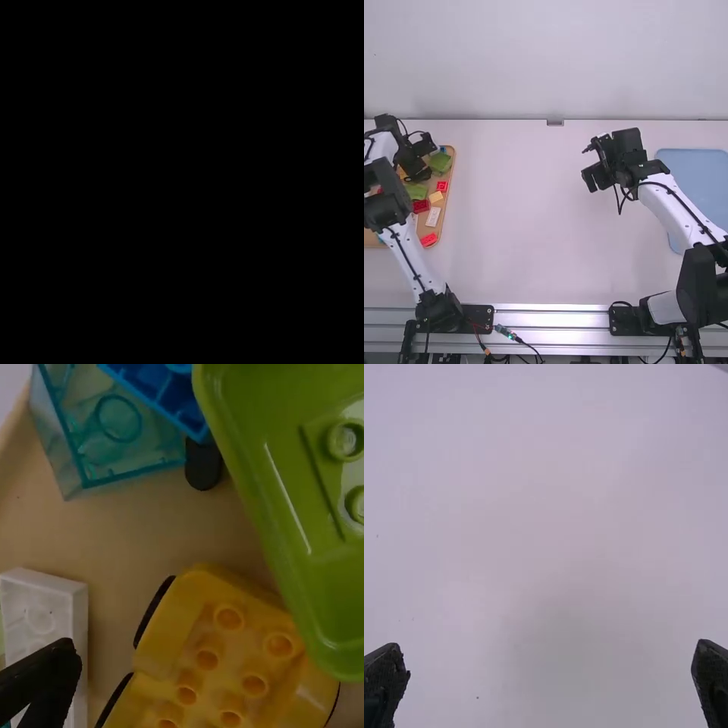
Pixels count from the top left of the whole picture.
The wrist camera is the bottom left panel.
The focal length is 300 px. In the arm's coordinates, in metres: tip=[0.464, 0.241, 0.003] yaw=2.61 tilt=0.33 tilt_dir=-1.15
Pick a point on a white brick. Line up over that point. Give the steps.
White brick: at (41, 606)
Going straight down, the gripper lands at: (220, 656)
Gap right in the image ≈ -0.070 m
Gap up in the image ≈ 0.008 m
Image right, in the arm's axes = (cos(yaw), sin(yaw)) = (cos(2.61), sin(2.61)) = (-0.862, 0.507)
Image up, in the arm's axes = (-sin(yaw), cos(yaw)) = (-0.507, -0.862)
Move = gap right × image right + gap up × image up = -0.070 × (-0.862, 0.507) + 0.008 × (-0.507, -0.862) = (0.056, -0.042) m
New position = tip + move = (0.464, 0.241) + (0.056, -0.042) = (0.520, 0.199) m
Length of the move = √(0.056² + (-0.042)²) = 0.070 m
Already lined up (within 0.02 m)? 0.070 ≥ 0.02, so no
